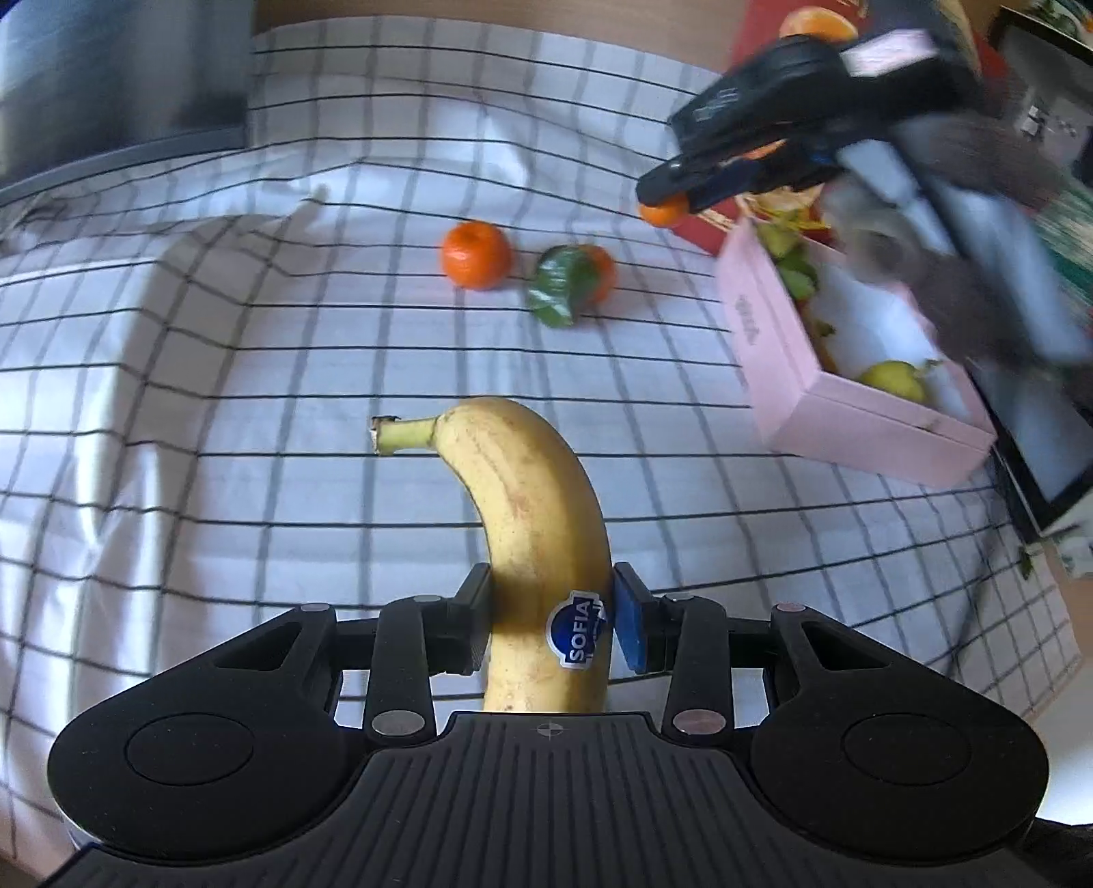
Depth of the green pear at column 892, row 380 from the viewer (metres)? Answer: 0.29 m
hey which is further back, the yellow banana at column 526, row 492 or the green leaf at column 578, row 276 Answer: the green leaf
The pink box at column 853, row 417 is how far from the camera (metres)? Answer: 0.27 m
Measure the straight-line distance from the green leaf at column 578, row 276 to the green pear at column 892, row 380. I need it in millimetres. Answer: 224 mm
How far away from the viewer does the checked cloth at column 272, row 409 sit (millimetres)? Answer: 243 mm
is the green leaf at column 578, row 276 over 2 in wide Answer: no
